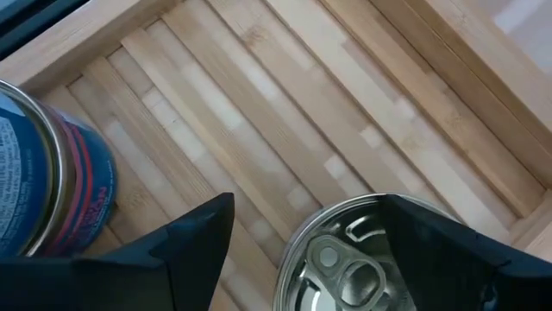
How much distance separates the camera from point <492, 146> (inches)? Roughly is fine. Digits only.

6

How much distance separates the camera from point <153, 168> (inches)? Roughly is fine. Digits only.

6

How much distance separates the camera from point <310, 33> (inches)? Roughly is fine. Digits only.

6

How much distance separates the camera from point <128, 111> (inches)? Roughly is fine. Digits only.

6

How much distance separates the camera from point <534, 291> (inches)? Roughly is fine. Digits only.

2

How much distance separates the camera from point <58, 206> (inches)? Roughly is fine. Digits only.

4

